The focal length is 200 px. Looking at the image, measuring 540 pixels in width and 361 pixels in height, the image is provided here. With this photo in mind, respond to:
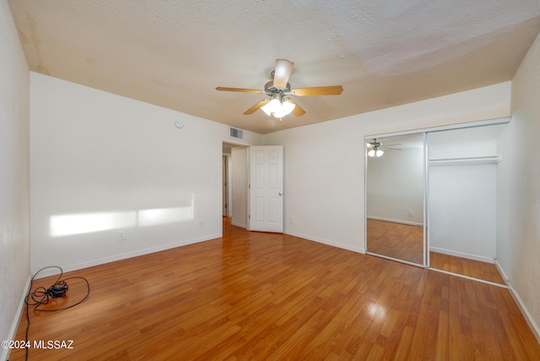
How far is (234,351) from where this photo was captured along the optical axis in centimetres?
143

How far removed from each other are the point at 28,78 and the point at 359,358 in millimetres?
4193

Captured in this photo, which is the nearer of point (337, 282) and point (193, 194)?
point (337, 282)

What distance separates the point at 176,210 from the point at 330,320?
117 inches

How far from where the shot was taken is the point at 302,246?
3.74m

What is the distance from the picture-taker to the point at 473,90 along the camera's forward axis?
2520 mm

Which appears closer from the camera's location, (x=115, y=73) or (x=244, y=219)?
(x=115, y=73)

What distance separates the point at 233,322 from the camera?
1714mm

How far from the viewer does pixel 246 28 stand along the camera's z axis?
1543 mm

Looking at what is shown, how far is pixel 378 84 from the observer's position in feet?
7.96

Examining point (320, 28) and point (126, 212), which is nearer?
point (320, 28)

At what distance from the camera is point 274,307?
1.93 metres

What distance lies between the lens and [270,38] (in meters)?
1.65

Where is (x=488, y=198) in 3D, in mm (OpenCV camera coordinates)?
(3207, 259, 2861)

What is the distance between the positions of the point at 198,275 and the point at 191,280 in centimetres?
13

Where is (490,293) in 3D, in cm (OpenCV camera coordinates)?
(247, 126, 219)

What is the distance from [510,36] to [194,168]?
4206 mm

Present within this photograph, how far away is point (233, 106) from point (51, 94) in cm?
224

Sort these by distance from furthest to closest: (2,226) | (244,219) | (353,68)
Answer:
(244,219) > (353,68) > (2,226)

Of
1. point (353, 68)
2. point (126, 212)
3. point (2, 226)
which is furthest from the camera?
point (126, 212)

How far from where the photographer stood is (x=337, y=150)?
149 inches

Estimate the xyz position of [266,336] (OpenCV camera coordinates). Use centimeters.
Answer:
(-3, 125, 157)

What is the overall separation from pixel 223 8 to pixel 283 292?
8.63 ft
